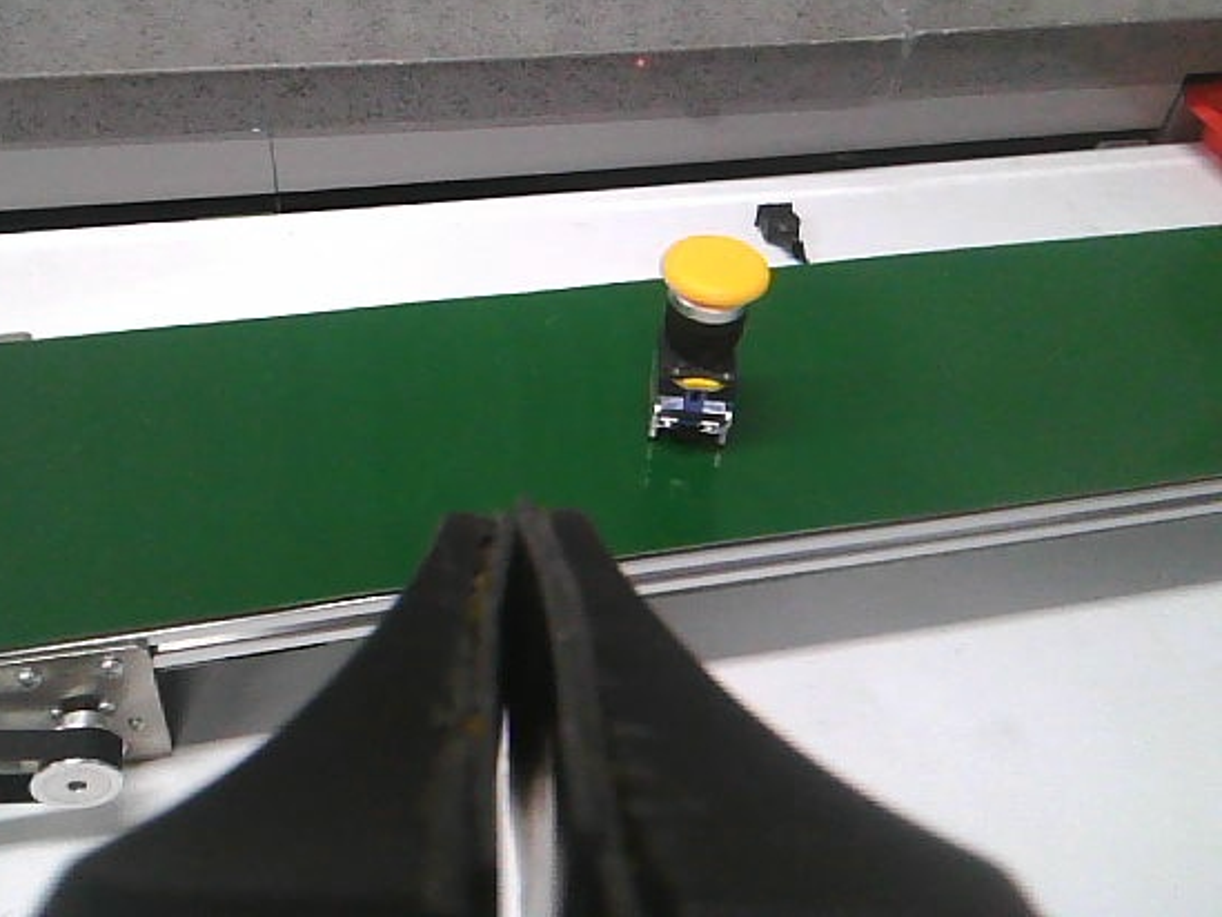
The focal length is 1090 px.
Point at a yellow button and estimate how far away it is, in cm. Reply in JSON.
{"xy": [711, 270], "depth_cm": 37.3}
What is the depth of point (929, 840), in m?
0.062
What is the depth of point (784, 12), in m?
0.648
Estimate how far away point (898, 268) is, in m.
0.504
